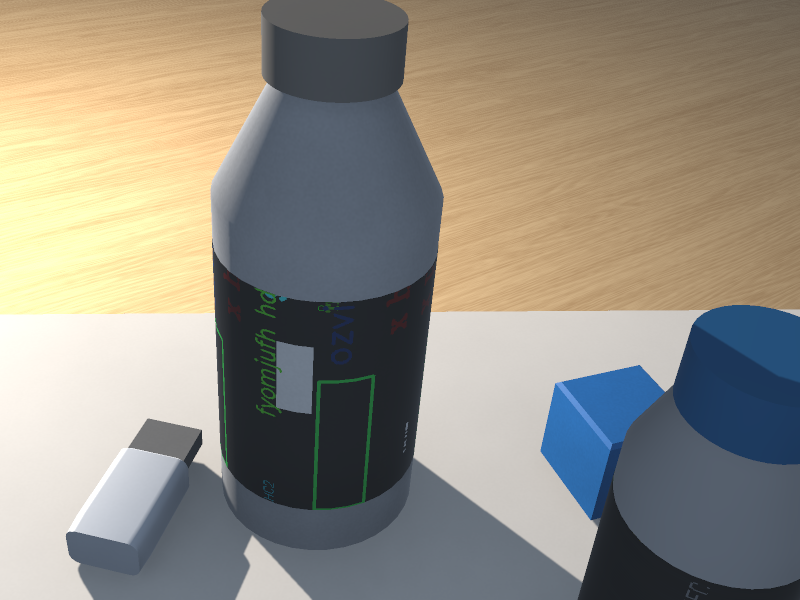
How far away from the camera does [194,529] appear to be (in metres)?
0.249

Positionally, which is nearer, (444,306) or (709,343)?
(709,343)

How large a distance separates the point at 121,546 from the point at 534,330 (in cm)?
16.3

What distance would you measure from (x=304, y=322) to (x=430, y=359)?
0.116 m

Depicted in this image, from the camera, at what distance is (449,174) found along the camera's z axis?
1.137 meters

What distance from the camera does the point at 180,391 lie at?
29.3cm

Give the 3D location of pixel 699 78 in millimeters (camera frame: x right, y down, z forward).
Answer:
(467, -345, 1475)

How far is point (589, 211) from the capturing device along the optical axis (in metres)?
1.088

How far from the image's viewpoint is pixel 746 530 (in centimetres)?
16.8

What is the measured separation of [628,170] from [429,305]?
1013mm

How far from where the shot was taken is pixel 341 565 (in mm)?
243

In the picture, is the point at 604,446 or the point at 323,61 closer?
the point at 323,61

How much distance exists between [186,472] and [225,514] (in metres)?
0.015

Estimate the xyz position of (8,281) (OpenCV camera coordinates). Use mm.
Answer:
(-366, -17, 885)

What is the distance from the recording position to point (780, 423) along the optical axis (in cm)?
16.0

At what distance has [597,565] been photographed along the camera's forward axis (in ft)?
0.657

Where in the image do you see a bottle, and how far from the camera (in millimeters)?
[323,279], 198 millimeters

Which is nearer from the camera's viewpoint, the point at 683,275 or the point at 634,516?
the point at 634,516
